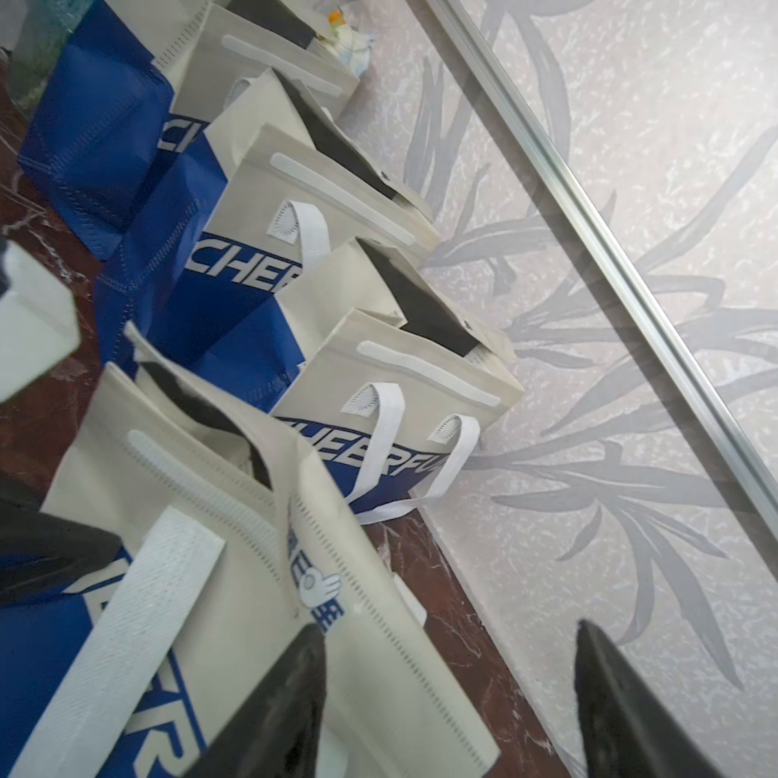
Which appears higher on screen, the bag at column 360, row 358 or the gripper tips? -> The bag at column 360, row 358 is higher in the image.
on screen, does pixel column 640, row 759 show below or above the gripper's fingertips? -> In the frame, pixel column 640, row 759 is below the gripper's fingertips.
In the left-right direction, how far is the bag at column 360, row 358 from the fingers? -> Looks like 5.5 cm left.
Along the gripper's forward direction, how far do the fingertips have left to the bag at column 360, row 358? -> Around 18.2 cm forward.
